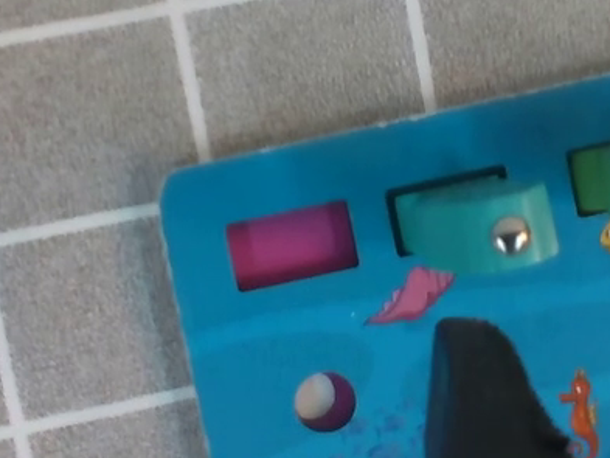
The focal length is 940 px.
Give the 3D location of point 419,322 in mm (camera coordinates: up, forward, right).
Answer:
(-19, 190, 23)

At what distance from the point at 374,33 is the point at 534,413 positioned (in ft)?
0.37

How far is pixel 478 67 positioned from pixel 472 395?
111mm

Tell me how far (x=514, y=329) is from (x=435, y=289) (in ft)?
0.06

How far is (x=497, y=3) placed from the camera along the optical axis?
189 mm

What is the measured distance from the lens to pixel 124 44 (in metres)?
0.18

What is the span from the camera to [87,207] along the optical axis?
0.18 metres

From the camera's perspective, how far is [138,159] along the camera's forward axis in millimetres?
185

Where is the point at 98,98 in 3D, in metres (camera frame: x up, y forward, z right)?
(0.026, 0.183, -0.040)

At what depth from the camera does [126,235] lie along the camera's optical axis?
0.19 meters

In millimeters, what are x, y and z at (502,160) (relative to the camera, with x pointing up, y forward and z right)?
(14, 187, 39)

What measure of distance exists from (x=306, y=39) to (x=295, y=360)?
0.06m

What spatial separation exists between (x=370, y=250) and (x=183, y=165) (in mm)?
41

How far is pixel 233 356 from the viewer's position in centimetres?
18.7

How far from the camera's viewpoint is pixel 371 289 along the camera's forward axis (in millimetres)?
188

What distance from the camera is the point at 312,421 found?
192mm

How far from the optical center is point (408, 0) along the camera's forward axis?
187mm

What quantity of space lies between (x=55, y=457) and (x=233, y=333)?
4.4 centimetres
